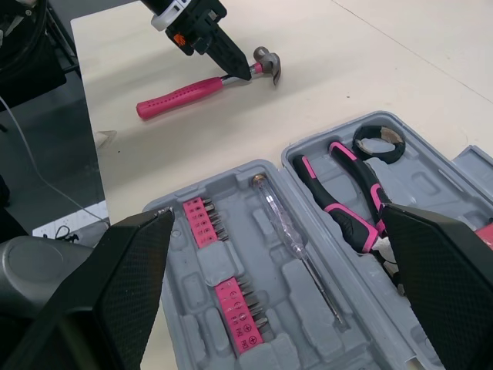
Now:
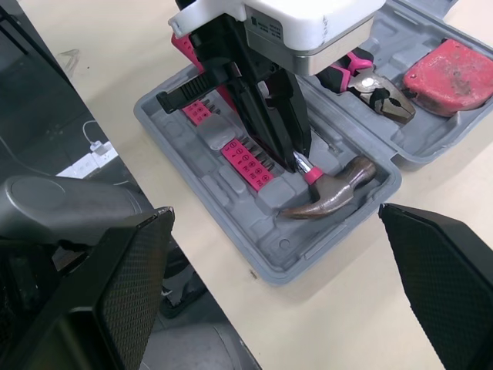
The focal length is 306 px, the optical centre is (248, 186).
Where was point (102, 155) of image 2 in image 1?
hidden
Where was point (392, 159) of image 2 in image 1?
[407, 364]
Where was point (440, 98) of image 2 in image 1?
hidden
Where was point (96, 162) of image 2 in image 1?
hidden
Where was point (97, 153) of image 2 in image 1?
hidden
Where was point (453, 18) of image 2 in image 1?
out of view
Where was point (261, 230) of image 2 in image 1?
out of view
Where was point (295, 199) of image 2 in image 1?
out of view
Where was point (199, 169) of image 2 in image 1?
[187, 303]
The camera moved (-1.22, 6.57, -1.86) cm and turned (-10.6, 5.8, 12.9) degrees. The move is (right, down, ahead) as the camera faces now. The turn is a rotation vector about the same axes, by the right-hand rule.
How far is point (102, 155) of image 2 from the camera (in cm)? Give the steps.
In image 1: hidden, so can't triangulate
Depth by eye ≈ 112.0 cm
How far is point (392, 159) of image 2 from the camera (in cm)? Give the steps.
In image 1: (407, 364)
Lens distortion: small
Without the rotation = (407, 364) rotated by (10.6, -5.8, -12.9) degrees = (385, 258)
Disparity in y = 258 − 159 = 99 px
Pixels from centre = 258 − 186 = 72 px
Depth = (focal length × move down − pixels from centre × move ahead) ÷ disparity = (306 × 6.57 − 72 × (-1.86)) ÷ 99 = (2010.42 − (-133.92)) ÷ 99 = 2144.34 ÷ 99 = 21.7 cm
